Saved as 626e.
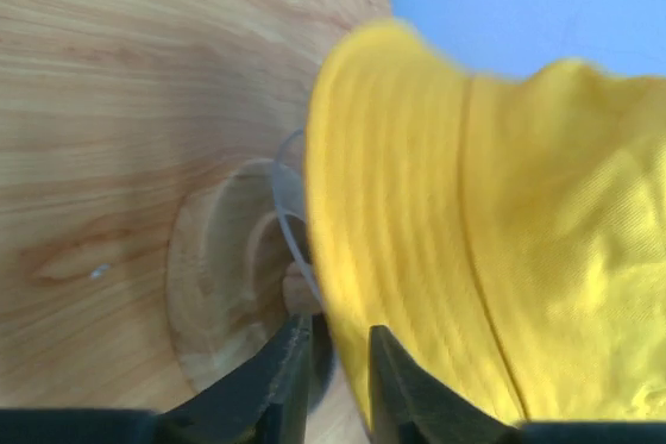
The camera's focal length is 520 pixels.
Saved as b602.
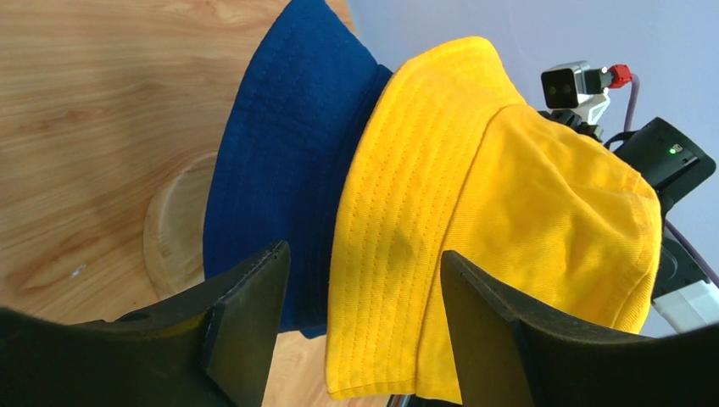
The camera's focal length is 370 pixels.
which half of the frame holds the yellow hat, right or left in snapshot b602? right
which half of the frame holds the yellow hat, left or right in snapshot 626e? right
